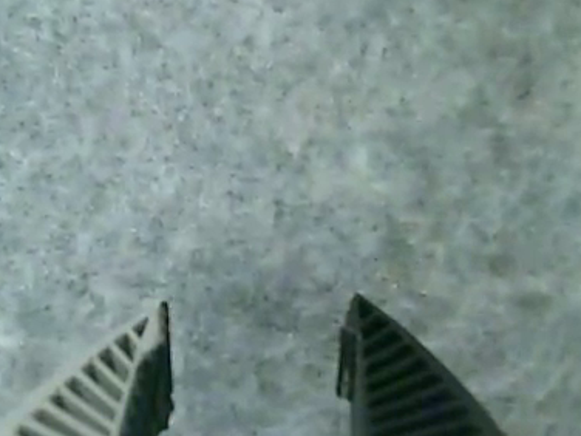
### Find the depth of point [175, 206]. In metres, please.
0.133 m.

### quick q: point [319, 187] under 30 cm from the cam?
Yes.

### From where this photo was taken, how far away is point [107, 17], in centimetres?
13.5 cm.

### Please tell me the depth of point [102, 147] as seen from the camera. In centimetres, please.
13.4 cm.

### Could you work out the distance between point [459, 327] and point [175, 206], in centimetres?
5.9 cm.

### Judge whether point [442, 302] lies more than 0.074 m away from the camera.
Yes.

